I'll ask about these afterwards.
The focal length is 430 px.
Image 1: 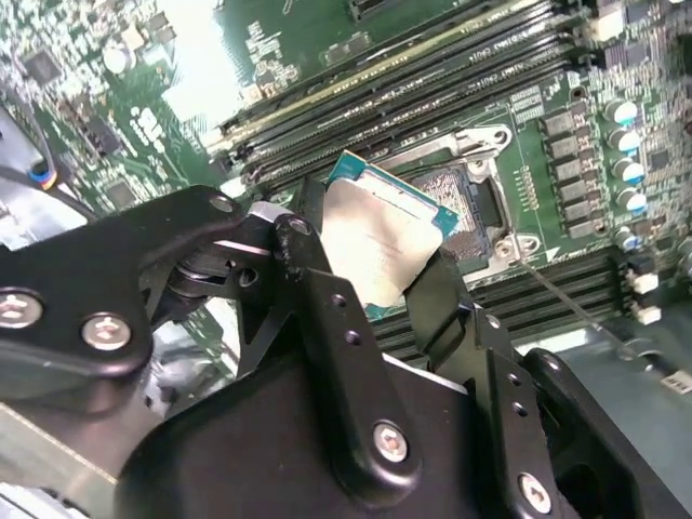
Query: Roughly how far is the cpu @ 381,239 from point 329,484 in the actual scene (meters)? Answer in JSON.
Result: {"value_m": 0.097}
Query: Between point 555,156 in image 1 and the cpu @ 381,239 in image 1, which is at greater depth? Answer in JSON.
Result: {"value": "point 555,156 in image 1"}
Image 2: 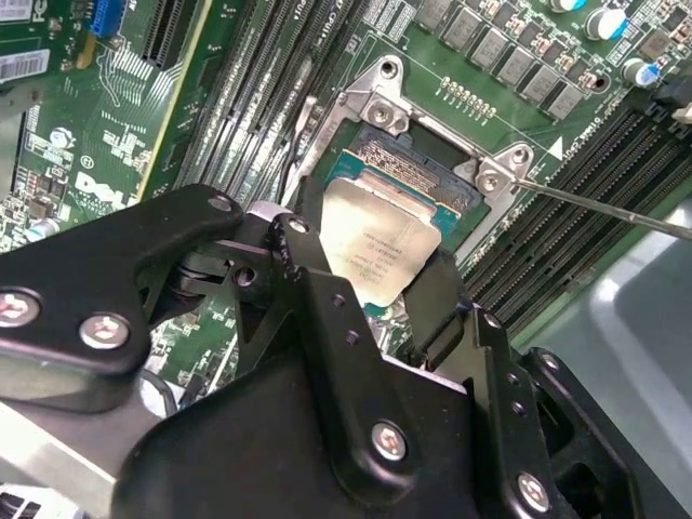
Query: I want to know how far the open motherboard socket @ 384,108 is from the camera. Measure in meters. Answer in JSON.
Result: {"value_m": 0.144}
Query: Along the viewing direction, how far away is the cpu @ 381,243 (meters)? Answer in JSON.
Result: {"value_m": 0.150}
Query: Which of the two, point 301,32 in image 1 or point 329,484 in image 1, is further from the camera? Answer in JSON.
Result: {"value": "point 301,32 in image 1"}
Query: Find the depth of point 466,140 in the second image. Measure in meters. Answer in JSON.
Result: {"value_m": 0.152}
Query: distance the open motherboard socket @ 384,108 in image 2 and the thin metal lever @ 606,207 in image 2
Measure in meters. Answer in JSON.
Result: {"value_m": 0.074}
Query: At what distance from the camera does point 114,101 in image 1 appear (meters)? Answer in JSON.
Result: {"value_m": 0.181}
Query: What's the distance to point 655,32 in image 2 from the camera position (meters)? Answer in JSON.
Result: {"value_m": 0.131}
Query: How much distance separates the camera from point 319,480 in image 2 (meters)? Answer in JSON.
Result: {"value_m": 0.061}
